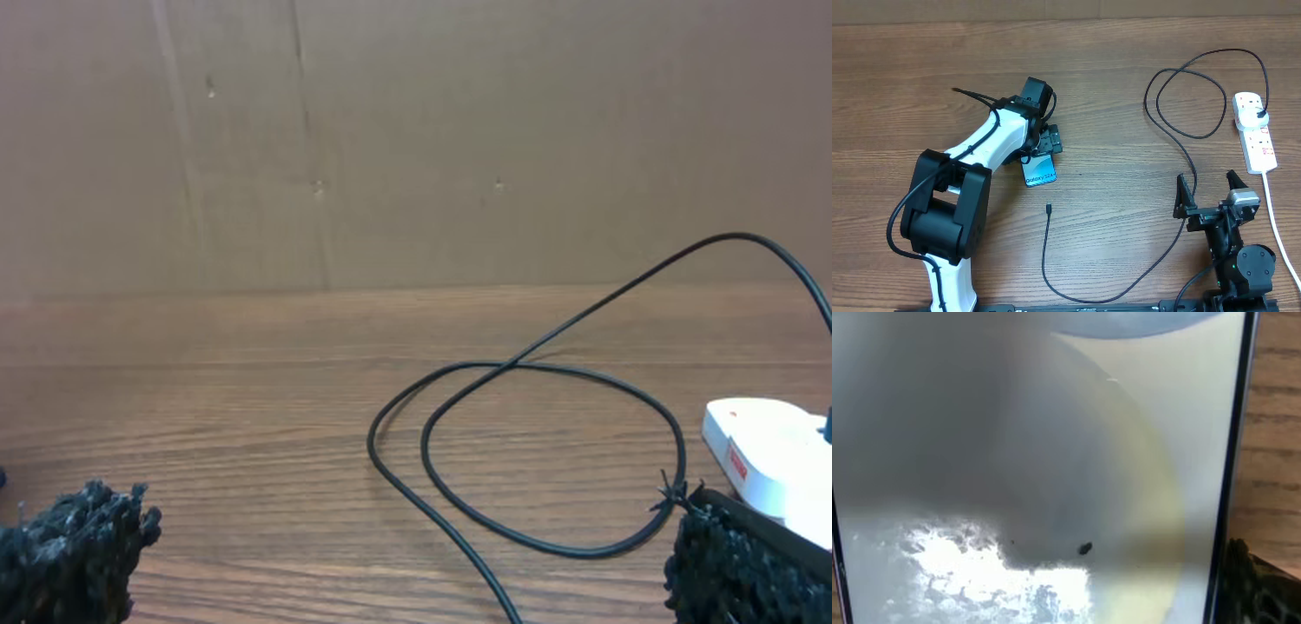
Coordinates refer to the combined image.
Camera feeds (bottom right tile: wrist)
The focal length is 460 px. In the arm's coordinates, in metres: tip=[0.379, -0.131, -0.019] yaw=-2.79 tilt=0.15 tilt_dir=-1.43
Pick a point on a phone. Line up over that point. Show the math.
Phone: at (1025, 411)
Spot straight below the gripper: (1001, 573)
Gap right in the picture ~ 0.004 m
Gap up in the picture ~ 0.037 m
Picture right, in the arm's axes = (cos(yaw), sin(yaw)) = (cos(-2.79), sin(-2.79)) = (-0.939, -0.344)
Picture up, in the arm's axes = (-sin(yaw), cos(yaw)) = (0.344, -0.939)
Move = gap right * picture right + gap up * picture up = 0.004 * (-0.939, -0.344) + 0.037 * (0.344, -0.939) = (0.009, -0.036) m
Target = tip + move = (0.379, -0.131) + (0.009, -0.036) = (0.388, -0.167) m
Length of the move = sqrt(0.009**2 + (-0.036)**2) = 0.037 m
Lined up before the move (within 0.02 m)? 0.037 >= 0.02, so no
